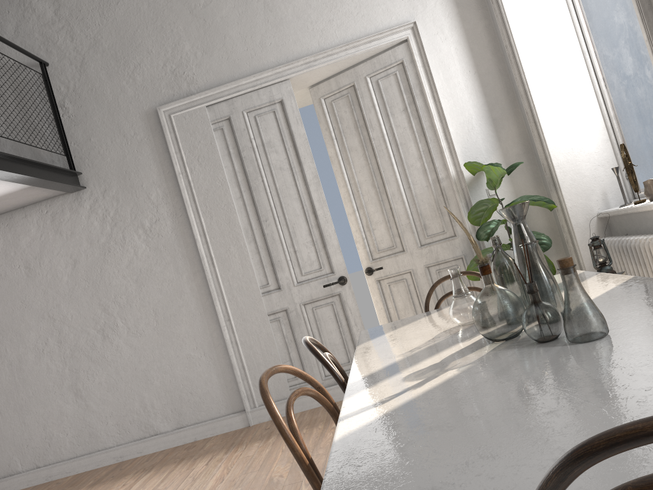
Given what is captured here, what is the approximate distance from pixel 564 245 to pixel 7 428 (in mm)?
5210

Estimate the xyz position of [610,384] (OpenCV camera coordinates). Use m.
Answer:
(0.54, 0.25, 1.07)

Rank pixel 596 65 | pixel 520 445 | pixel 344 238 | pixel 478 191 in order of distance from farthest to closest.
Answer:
pixel 344 238
pixel 478 191
pixel 596 65
pixel 520 445

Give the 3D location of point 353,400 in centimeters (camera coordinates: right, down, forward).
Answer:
(7, 41, 153)

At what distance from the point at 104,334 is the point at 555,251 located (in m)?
4.01

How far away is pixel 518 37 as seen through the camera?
4409 millimetres

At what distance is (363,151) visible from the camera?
17.0 ft

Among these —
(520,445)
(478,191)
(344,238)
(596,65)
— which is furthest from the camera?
(344,238)

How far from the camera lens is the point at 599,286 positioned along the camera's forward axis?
2130 mm

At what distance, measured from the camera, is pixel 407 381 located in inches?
61.0

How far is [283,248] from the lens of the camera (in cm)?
497

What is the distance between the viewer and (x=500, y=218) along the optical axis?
4.78 m

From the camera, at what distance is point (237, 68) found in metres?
4.99

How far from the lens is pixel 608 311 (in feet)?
5.47

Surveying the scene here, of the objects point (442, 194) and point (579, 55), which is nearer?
point (579, 55)

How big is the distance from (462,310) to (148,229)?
12.0 feet

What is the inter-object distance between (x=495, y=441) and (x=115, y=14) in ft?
17.3

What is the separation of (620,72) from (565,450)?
12.8ft

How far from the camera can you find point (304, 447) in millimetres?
1397

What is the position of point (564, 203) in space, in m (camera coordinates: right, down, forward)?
(1.84, -0.36, 4.39)

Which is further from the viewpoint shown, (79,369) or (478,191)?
(79,369)

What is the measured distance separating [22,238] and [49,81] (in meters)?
1.44

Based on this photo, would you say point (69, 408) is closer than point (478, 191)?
No
